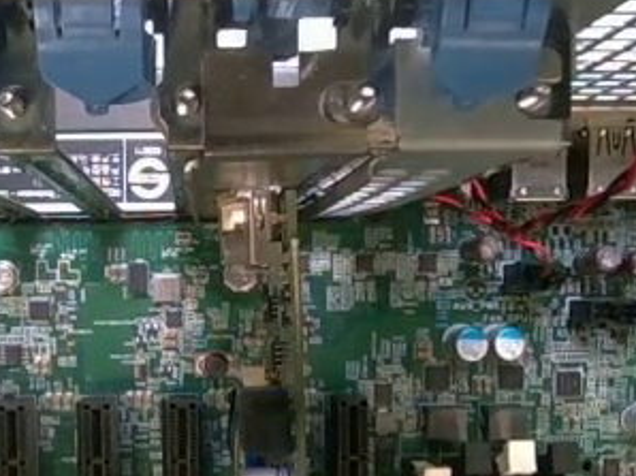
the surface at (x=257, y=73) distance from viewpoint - 10.1 cm
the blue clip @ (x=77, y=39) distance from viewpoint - 8.3 cm
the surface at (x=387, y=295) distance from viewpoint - 21.3 cm
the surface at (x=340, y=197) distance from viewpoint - 15.0 cm
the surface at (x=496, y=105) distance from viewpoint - 10.4 cm
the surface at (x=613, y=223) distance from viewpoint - 22.2 cm
